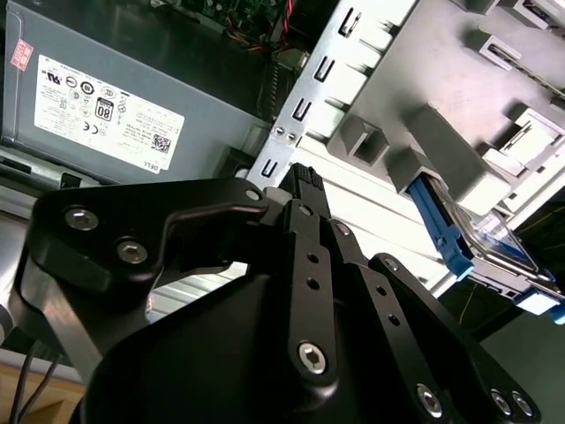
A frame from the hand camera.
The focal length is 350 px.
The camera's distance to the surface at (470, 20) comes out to 298 millimeters.
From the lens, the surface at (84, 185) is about 210 millimeters away.
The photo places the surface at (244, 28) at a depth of 292 millimeters.
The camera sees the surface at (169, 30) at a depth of 240 millimeters.
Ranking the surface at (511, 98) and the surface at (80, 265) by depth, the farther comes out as the surface at (511, 98).
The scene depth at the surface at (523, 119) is 336 millimeters.
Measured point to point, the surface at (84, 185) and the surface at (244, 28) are 183 millimeters apart.
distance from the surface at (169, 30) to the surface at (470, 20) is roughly 251 millimeters
